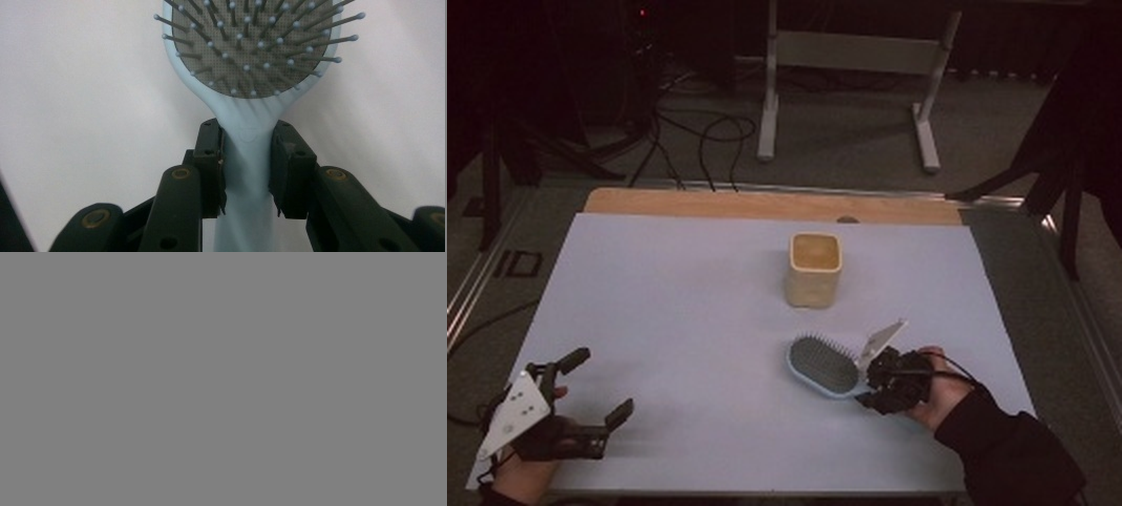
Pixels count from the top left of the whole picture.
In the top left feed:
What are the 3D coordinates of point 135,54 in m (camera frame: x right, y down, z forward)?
(-0.050, -0.042, 0.132)

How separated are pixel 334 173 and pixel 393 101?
0.095m

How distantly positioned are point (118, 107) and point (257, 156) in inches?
3.47

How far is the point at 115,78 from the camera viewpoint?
0.131 m

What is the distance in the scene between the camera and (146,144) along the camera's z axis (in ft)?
0.424

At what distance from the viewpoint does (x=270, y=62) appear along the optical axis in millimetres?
80

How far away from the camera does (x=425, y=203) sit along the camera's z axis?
12.9 cm

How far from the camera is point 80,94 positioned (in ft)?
0.428

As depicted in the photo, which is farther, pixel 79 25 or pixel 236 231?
pixel 79 25

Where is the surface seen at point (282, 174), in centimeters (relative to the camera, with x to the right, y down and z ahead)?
(2.0, 1.7, 7.7)

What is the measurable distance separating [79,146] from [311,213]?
0.124 m

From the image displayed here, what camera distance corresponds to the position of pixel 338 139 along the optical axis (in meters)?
0.131

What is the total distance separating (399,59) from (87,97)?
18.3cm

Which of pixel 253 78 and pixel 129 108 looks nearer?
pixel 253 78

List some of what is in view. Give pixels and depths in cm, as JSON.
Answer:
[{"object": "light-blue hairbrush", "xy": [251, 63], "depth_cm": 8.0}]

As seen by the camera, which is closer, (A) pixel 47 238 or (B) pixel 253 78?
(B) pixel 253 78

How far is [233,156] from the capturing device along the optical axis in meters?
0.086

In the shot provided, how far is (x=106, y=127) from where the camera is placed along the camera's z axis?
130mm
